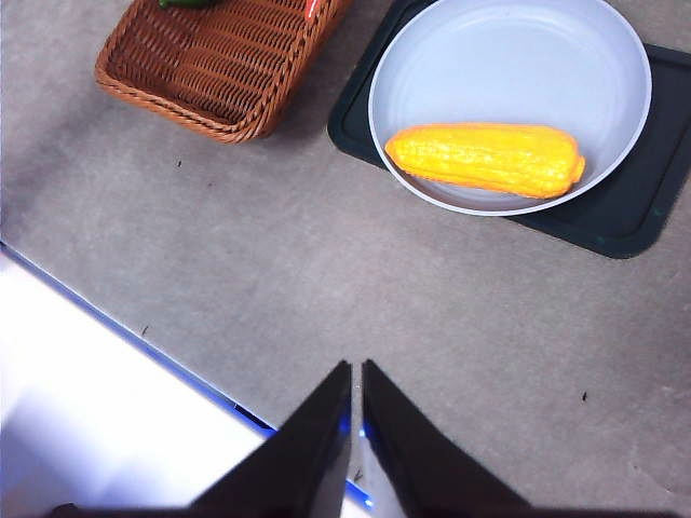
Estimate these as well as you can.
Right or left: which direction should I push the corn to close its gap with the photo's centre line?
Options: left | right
left
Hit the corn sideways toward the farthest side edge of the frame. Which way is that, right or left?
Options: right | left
left
